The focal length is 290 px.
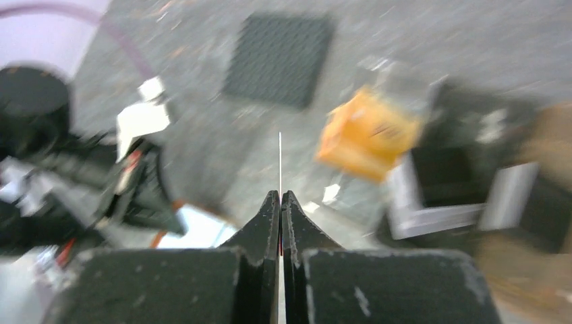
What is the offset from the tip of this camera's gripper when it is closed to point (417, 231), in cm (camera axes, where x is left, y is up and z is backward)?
(-11.9, -4.4, -10.7)

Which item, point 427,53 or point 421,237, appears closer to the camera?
point 421,237

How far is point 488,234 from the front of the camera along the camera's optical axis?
27.8 cm

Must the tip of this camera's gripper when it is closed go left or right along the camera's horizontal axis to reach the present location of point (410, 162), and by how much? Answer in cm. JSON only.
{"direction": "right", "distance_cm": 11.4}

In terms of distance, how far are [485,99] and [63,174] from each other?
1.477 feet

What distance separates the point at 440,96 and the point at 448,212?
131 millimetres

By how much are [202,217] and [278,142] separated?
5.95 inches

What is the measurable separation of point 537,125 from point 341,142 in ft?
0.61

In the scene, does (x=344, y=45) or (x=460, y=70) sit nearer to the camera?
(x=460, y=70)

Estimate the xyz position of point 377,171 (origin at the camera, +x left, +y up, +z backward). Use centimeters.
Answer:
(-9.8, -0.8, -30.9)

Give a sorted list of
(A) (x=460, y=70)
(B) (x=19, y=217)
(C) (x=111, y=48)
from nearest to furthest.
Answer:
(A) (x=460, y=70) → (B) (x=19, y=217) → (C) (x=111, y=48)

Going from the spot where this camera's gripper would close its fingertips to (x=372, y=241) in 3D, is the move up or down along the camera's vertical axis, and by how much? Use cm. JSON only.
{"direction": "down", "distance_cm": 7.0}

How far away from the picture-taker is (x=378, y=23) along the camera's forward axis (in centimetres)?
36.1

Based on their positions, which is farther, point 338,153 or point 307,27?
point 307,27

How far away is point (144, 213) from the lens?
0.35m

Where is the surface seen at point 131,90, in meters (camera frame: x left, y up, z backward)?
(0.283, 0.135, -0.534)

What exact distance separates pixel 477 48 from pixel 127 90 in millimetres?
548

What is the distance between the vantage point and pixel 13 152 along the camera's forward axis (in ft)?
0.96

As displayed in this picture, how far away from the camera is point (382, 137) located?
302mm

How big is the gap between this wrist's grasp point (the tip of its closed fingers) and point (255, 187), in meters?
0.24

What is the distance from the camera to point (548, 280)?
25.4 centimetres

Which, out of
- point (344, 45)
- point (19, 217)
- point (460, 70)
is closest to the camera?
point (460, 70)

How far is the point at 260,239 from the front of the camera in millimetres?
84

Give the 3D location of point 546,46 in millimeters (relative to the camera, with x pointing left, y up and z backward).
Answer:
(-258, 114, -285)

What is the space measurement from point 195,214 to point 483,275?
1.141 feet

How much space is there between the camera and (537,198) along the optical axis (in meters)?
0.24

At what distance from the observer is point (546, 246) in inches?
9.62
